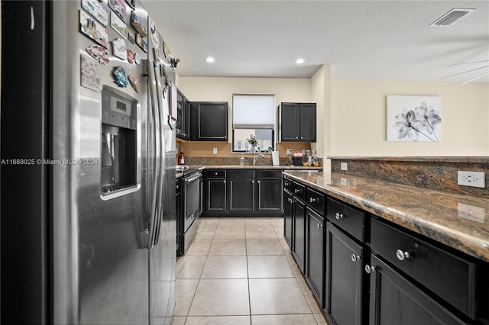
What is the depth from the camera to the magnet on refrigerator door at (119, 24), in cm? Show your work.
Edges: (110, 10), (127, 38)
Real size parallel to the image plane ~ 12.3 cm
Size in pixels = sqrt((127 - 110)**2 + (38 - 10)**2) = 33 px
Focal length ~ 230 px
Distance from the camera = focal length * real size / size in pixels = 230 * 12.3 / 33 = 85.7 cm
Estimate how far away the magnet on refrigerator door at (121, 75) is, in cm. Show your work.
Edges: (119, 66), (123, 88)
Real size parallel to the image plane ~ 8.6 cm
Size in pixels = sqrt((123 - 119)**2 + (88 - 66)**2) = 22 px
Distance from the camera = focal length * real size / size in pixels = 230 * 8.6 / 22 = 89.9 cm
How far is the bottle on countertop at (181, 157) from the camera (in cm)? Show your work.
Edges: (180, 148), (181, 165)
Real size parallel to the image plane ~ 32.7 cm
Size in pixels = sqrt((181 - 180)**2 + (165 - 148)**2) = 17 px
Distance from the camera = focal length * real size / size in pixels = 230 * 32.7 / 17 = 442.4 cm
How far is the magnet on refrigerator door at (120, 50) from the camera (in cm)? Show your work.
Edges: (121, 38), (122, 59)
Real size parallel to the image plane ~ 8.3 cm
Size in pixels = sqrt((122 - 121)**2 + (59 - 38)**2) = 21 px
Distance from the camera = focal length * real size / size in pixels = 230 * 8.3 / 21 = 90.9 cm
